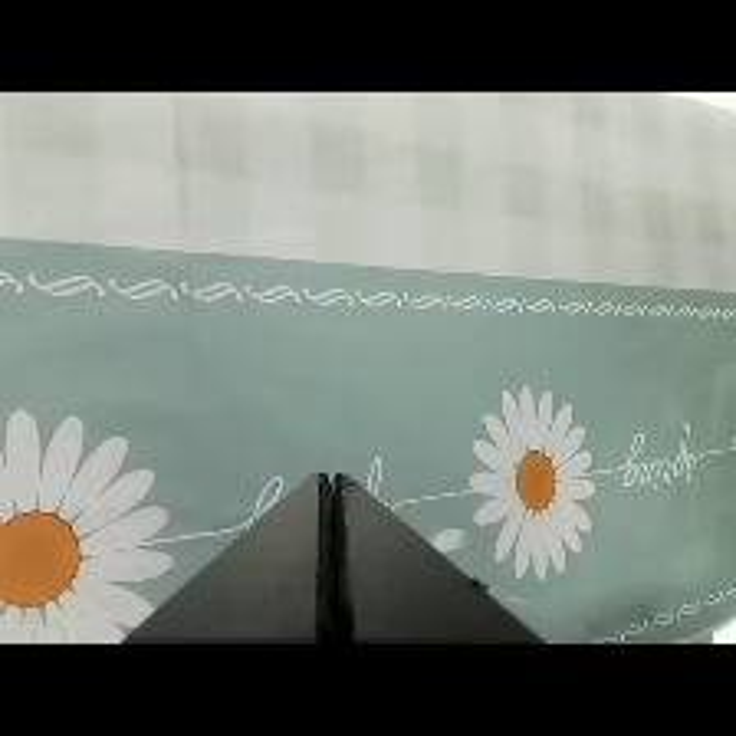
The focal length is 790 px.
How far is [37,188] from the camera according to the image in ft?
1.09

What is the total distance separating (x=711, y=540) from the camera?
0.63 m

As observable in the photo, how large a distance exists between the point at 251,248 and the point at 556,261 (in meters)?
0.24

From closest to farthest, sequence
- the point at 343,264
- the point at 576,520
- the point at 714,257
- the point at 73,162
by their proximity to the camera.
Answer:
the point at 73,162 < the point at 343,264 < the point at 576,520 < the point at 714,257

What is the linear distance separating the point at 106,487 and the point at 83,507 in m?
0.01

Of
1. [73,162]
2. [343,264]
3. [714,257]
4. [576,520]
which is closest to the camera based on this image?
[73,162]

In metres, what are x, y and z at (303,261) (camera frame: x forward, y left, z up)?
(0.413, 0.020, 0.063)

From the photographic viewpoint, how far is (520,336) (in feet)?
1.68

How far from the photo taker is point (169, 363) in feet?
1.19

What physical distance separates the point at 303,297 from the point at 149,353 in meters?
0.09

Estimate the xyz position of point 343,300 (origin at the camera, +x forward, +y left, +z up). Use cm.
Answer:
(42.7, 0.0, 4.3)

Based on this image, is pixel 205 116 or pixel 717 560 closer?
pixel 205 116

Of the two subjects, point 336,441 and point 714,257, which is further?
point 714,257

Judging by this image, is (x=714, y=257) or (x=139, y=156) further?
(x=714, y=257)

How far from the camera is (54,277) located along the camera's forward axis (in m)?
0.34

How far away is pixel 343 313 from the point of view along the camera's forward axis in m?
0.43

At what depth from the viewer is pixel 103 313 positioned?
34.6 centimetres

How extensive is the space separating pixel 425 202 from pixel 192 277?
6.44 inches

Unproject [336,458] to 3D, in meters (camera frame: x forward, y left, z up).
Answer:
(0.415, 0.003, -0.041)

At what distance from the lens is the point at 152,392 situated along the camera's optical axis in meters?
0.36

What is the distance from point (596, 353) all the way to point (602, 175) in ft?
0.43

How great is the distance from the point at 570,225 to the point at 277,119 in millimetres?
239

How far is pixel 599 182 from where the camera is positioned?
574 millimetres
